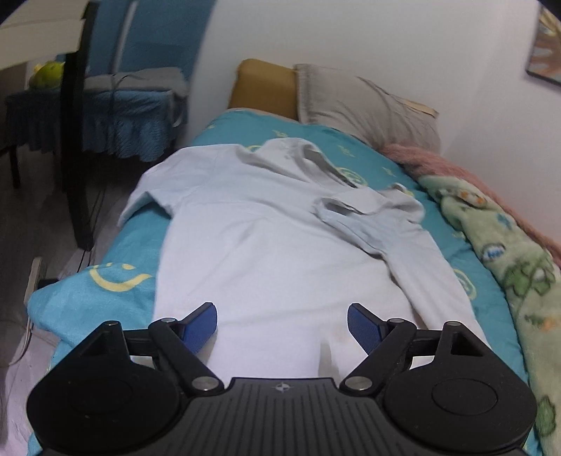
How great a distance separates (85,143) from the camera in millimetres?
631

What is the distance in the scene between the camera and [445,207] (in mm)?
622

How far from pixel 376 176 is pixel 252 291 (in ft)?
1.801

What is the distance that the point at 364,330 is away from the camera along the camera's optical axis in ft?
0.390

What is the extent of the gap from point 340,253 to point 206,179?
196mm

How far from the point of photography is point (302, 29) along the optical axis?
0.787 metres

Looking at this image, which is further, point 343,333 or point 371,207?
point 371,207

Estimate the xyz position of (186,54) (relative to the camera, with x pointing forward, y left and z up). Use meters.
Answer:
(0.806, 0.397, 0.779)

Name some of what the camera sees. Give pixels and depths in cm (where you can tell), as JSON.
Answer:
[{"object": "green patterned blanket", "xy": [508, 253]}, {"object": "blue-covered chair", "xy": [133, 116], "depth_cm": 62.4}, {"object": "grey pillow", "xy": [364, 105], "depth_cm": 81.6}, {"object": "dark table leg", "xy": [75, 147], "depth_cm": 44.3}, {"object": "teal bed cover", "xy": [116, 253], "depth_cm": 21.9}, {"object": "tan headboard", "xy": [263, 87], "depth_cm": 82.7}]

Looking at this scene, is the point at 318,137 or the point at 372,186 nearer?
the point at 372,186

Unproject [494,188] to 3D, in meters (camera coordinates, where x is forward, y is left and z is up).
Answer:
(0.821, -0.901, 0.240)

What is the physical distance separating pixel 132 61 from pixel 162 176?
94.1cm

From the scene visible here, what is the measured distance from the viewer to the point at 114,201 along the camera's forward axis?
0.812 m

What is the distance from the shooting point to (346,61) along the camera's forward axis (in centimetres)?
87.1

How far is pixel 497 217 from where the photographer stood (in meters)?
0.532

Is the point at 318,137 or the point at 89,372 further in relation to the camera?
the point at 318,137

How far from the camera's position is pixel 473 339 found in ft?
0.243

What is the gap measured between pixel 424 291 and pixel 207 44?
1151mm
